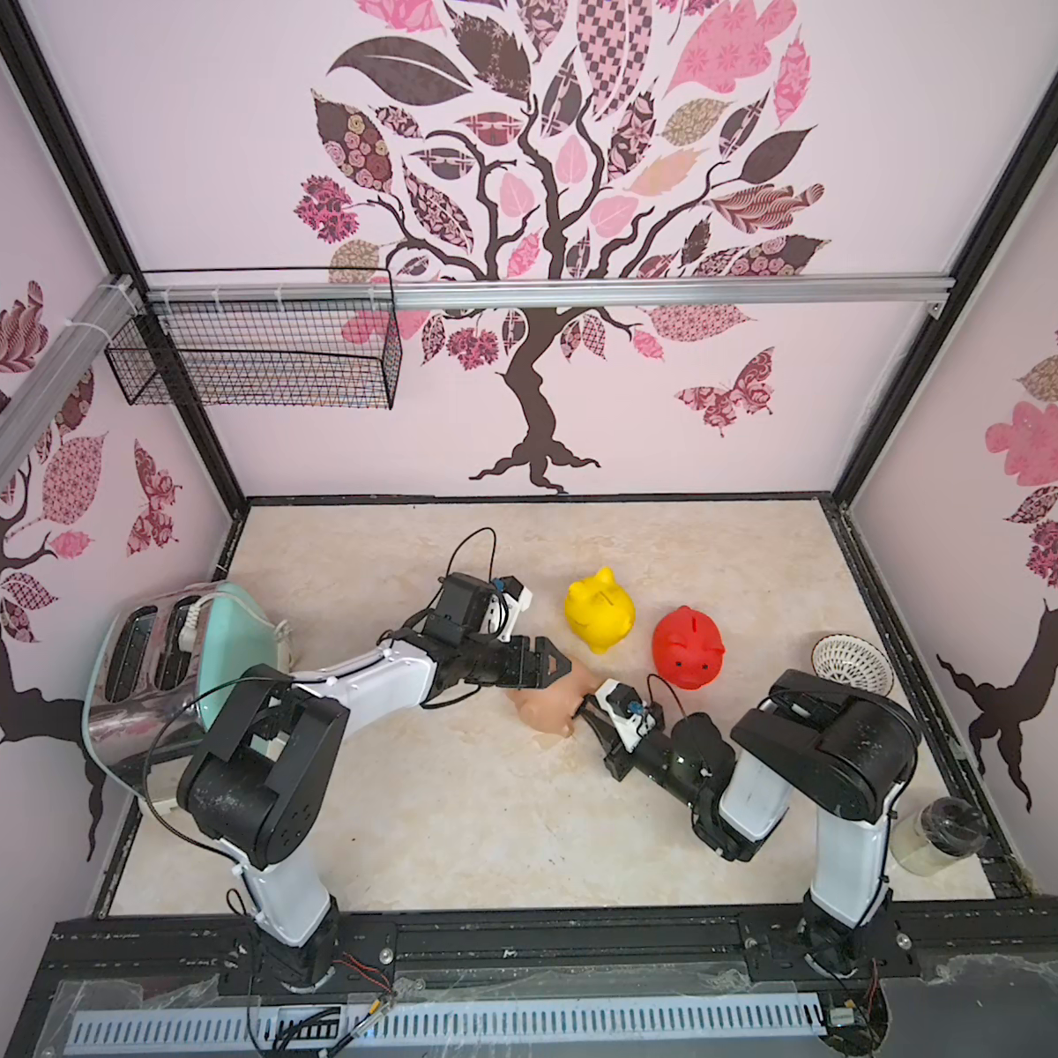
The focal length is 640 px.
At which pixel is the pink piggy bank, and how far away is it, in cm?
(552, 707), 86.3 cm
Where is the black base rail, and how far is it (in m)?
(994, 979), 0.737 m
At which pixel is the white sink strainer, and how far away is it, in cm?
(853, 661), 97.9 cm
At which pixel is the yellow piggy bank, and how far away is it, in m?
(600, 612), 0.976 m
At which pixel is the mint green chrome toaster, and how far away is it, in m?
(163, 662), 0.798 m
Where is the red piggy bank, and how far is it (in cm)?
(687, 647), 91.7 cm
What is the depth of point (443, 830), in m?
0.854
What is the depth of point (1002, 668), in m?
0.862
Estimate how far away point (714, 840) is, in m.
0.727
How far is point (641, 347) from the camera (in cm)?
105.9
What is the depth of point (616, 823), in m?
0.857
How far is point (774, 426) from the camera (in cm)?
117.6
